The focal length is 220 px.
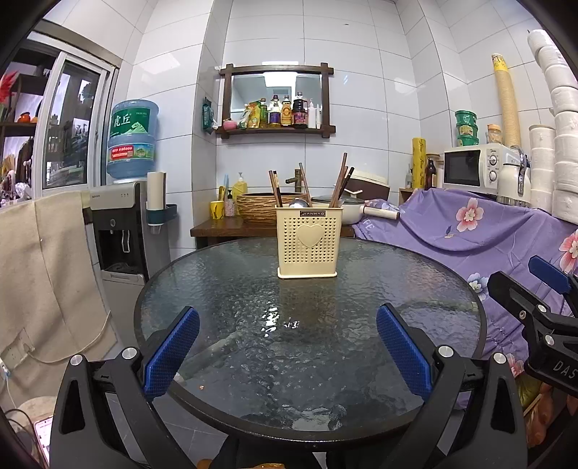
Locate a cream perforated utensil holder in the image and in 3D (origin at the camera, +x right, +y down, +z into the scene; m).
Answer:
(307, 245), at (0.039, 0.007, 0.466)

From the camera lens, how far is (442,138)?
1067 mm

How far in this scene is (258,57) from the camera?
1.161 metres

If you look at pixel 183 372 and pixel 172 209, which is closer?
pixel 183 372

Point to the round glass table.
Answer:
[224, 307]

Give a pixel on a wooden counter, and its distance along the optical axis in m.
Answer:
[231,227], 1.021 m

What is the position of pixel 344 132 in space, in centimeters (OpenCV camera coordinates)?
(37.1, -73.7, 132.6)

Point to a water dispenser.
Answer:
[123, 224]

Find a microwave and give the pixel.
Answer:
[477,168]

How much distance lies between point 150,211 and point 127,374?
955 millimetres

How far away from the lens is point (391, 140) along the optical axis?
1.334 meters

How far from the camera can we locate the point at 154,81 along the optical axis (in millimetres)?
835

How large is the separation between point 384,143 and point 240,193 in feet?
3.423

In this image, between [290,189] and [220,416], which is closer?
[220,416]

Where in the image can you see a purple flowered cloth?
(488, 231)

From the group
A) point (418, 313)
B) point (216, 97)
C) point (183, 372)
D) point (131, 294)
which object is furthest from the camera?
point (216, 97)

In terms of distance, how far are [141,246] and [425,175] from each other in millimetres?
1573

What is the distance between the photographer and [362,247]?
2.367 feet

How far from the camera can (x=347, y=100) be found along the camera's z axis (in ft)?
4.136

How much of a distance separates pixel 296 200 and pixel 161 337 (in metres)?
0.461

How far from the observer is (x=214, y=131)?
49.83 inches

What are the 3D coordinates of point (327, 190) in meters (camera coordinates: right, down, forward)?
(0.256, -0.342, 1.427)

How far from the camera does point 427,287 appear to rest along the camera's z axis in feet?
1.389
